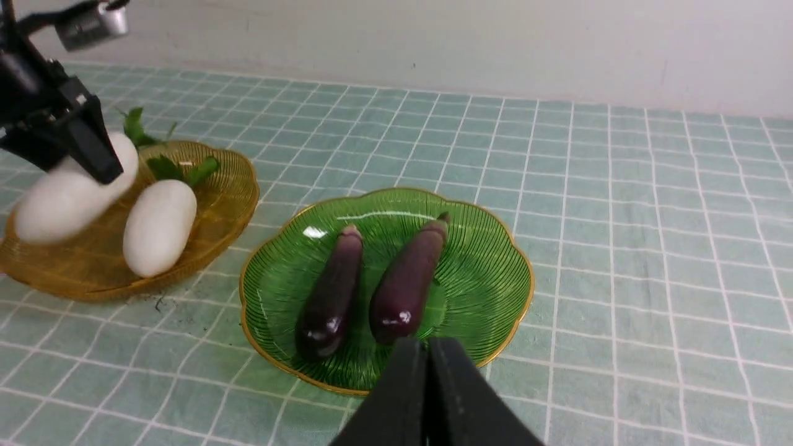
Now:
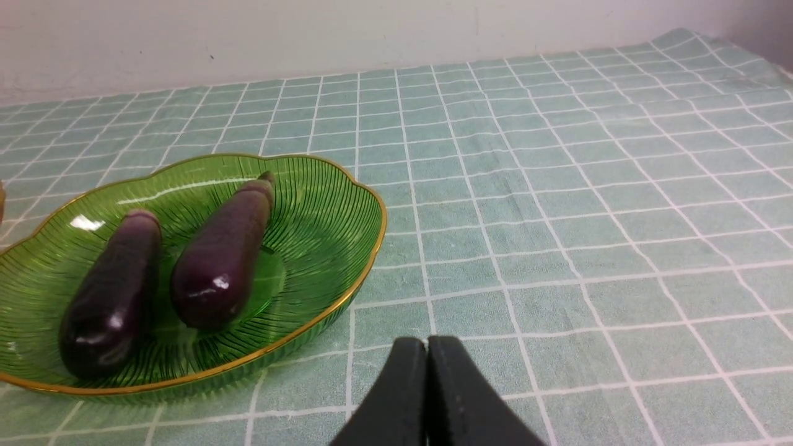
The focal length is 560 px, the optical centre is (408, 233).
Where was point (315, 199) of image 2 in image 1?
[479, 242]
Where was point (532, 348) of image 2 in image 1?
[623, 433]
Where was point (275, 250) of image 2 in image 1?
[441, 283]
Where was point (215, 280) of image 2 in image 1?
[401, 314]
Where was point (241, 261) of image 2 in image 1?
[418, 299]
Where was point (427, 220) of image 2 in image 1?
[566, 286]
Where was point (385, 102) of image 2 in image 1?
[556, 143]
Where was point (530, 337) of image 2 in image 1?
[624, 423]
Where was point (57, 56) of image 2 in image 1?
[293, 45]
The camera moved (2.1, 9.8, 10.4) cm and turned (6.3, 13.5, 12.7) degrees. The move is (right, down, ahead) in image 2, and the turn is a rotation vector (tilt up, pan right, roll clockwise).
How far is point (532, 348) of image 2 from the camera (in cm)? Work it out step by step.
In image 1: (623, 433)
Lens distortion: small
With the camera's turn undone = (623, 433) rotated by (-6.3, -13.5, -12.7) degrees = (531, 451)
Disparity in y = 451 − 348 = 103 px
Pixels from centre = 451 − 233 = 218 px
Depth = (focal length × move down − pixels from centre × move ahead) / disparity = (560 × 9.8 − 218 × 10.4) / 103 = (5488 − 2267.2) / 103 = 3220.8 / 103 = 31.3 cm
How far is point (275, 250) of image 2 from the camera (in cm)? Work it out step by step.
In image 1: (441, 283)
Lens distortion: small
With the camera's turn undone = (441, 283) rotated by (-6.3, -13.5, -12.7) degrees = (326, 353)
Disparity in y = 353 − 250 = 103 px
Pixels from centre = 353 − 233 = 120 px
Depth = (focal length × move down − pixels from centre × move ahead) / disparity = (560 × 9.8 − 120 × 10.4) / 103 = (5488 − 1248) / 103 = 4240 / 103 = 41.2 cm
